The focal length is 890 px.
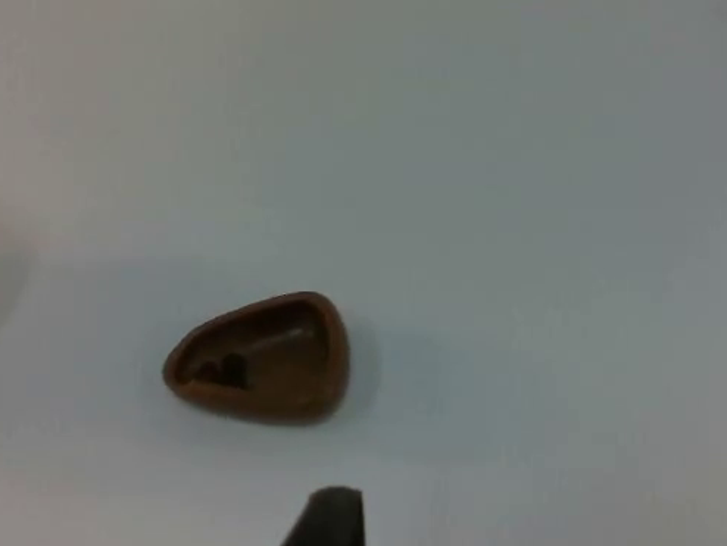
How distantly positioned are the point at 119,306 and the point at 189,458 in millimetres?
115

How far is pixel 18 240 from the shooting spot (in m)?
0.562

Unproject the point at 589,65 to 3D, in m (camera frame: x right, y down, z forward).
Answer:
(0.159, -0.146, 0.635)

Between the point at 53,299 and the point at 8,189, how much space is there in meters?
0.110

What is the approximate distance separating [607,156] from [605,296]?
0.386ft

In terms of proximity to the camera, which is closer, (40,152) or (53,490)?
(53,490)

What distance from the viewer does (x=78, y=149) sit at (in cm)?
61.6

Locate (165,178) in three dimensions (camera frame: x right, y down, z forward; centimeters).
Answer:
(-12.7, -6.1, 58.9)

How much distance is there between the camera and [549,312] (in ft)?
1.601

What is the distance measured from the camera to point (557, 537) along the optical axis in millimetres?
400

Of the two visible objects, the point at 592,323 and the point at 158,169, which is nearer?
the point at 592,323

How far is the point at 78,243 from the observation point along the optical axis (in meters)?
0.555

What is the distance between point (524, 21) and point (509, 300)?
0.906 ft

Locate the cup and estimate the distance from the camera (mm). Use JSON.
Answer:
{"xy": [259, 356], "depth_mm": 476}

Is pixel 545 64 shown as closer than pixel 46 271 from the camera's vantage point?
No

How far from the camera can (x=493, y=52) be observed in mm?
655

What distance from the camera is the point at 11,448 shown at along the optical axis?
460 mm

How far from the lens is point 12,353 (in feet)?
1.645
